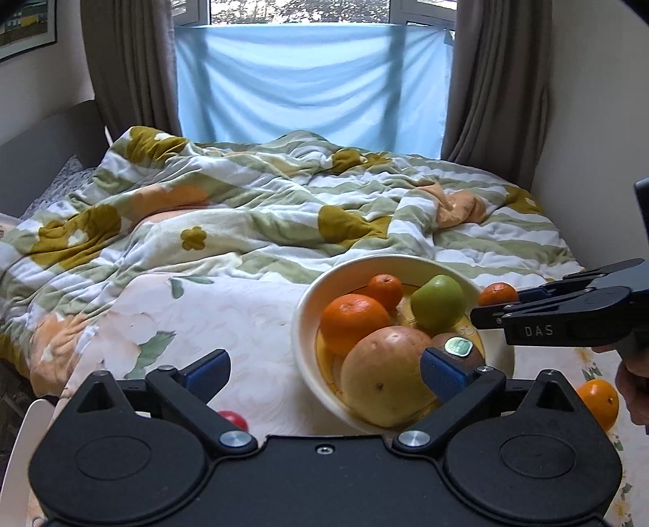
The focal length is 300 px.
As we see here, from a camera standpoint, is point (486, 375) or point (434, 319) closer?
point (486, 375)

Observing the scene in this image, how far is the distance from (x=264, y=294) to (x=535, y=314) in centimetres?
24.9

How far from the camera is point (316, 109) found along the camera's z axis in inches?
47.88

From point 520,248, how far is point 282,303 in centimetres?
67.3

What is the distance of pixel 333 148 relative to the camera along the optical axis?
1071 mm

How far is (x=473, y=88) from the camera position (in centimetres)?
94.7

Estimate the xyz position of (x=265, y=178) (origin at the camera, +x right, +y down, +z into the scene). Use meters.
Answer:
(-0.169, -0.296, 0.813)

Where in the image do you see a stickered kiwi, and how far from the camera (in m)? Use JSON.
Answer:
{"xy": [458, 349], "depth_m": 0.205}

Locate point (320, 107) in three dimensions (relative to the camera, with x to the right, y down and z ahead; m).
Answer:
(-0.024, -0.798, 1.207)

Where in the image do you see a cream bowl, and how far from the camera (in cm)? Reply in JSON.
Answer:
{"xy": [302, 324], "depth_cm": 24.6}

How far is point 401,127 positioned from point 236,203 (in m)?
0.920

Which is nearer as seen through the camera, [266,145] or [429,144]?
[266,145]

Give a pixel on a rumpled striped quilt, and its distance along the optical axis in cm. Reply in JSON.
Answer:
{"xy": [243, 211], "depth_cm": 66.9}

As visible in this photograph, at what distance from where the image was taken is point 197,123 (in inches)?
49.66

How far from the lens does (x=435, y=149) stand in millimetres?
1310

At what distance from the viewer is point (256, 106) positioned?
1.211 metres

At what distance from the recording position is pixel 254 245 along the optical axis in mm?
655

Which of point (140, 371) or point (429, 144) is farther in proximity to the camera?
point (429, 144)

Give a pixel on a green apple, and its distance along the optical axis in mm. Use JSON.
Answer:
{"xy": [438, 302], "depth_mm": 247}

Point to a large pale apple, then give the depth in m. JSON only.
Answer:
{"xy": [385, 375], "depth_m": 0.168}

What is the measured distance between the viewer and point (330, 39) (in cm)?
98.4

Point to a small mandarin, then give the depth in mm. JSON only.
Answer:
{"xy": [385, 289], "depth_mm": 275}

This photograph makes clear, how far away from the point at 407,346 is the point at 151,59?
1443 millimetres
